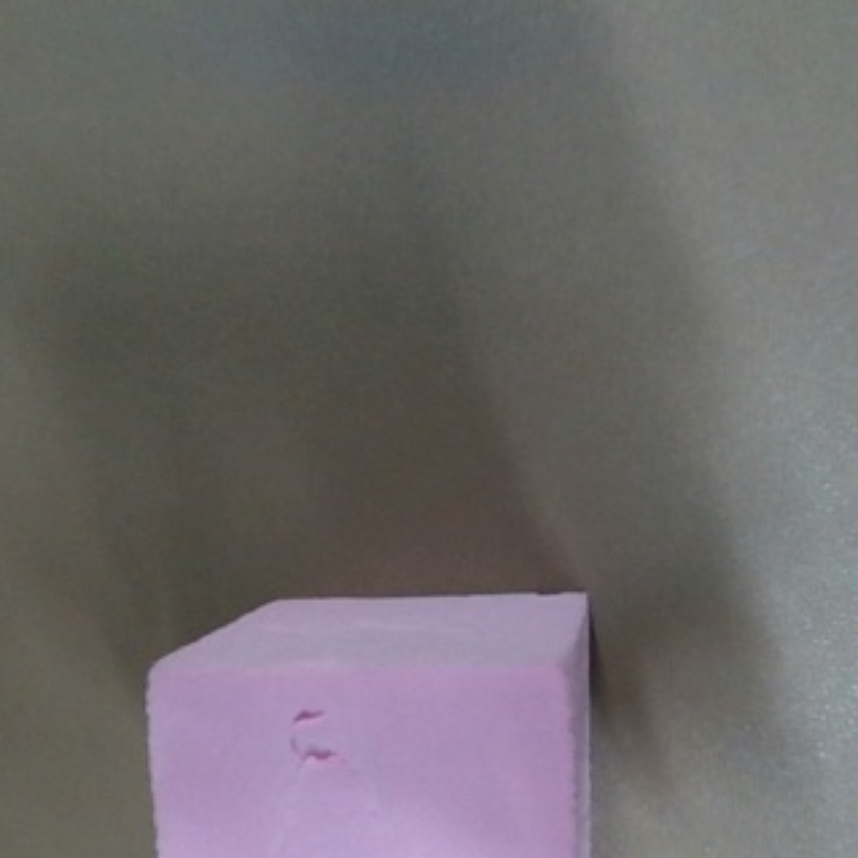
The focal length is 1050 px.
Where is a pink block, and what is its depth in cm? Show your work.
Pixel: (369, 765)
Edge pixels: (157, 827), (585, 827)
Size in pixels = 585 - 157 = 428 px
True size ~ 6.0 cm
Depth = focal length * true size / size in pixels = 1050 * 6.0 / 428 = 14.7 cm
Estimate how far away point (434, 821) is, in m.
0.143
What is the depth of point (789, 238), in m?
0.189
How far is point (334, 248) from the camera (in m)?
0.199
